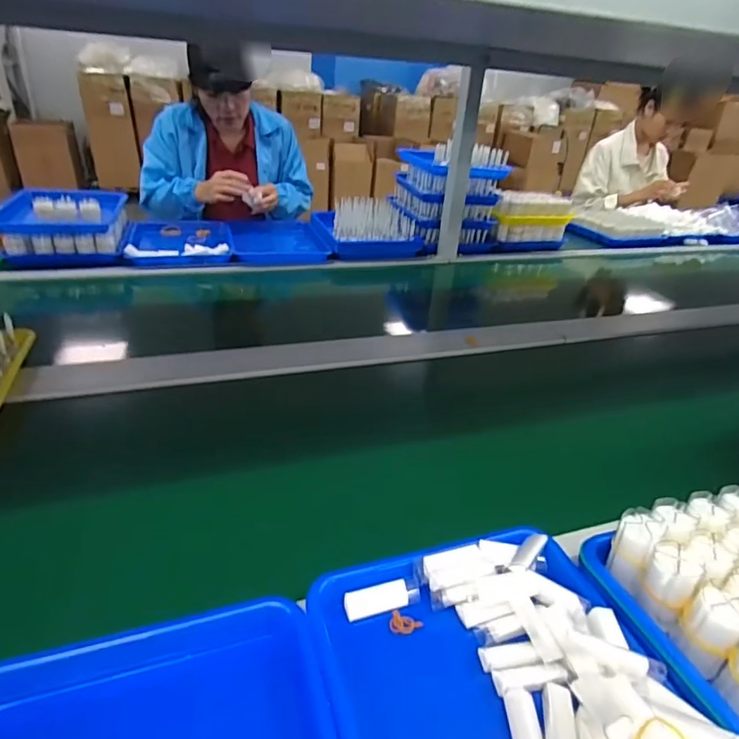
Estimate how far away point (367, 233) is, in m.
1.35
